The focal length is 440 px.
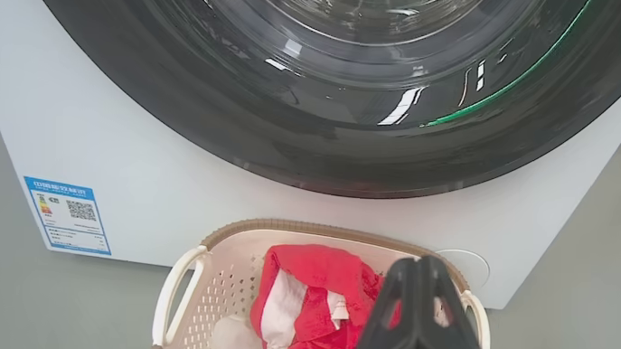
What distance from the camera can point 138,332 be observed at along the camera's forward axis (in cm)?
50.7

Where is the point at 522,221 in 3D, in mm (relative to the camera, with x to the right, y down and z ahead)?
(234, 51, 453)

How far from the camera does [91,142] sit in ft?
1.56

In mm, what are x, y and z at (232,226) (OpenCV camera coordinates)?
(-77, 55, 478)

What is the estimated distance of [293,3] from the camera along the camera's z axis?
41.2cm

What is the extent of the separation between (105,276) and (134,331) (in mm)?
85

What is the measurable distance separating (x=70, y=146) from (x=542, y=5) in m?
0.45

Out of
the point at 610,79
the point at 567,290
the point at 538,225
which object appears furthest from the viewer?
the point at 567,290

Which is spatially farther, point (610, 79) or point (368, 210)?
point (368, 210)

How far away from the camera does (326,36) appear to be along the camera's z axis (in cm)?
42.0

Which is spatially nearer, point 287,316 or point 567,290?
point 287,316

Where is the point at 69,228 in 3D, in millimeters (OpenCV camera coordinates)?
(-261, 62, 550)

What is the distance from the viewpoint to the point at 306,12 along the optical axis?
415 mm

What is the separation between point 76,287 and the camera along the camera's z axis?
1.773ft

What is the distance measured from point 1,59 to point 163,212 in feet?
0.62

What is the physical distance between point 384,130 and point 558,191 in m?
0.20

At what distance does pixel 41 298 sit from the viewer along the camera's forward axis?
52.5cm

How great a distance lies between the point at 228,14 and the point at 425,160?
20.8 cm

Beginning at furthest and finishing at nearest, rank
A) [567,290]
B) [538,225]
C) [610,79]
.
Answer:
1. [567,290]
2. [538,225]
3. [610,79]

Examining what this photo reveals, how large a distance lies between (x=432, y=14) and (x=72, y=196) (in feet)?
1.34

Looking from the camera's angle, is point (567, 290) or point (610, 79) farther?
point (567, 290)

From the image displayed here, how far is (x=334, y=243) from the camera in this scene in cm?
50.6

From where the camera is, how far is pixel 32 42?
16.62 inches
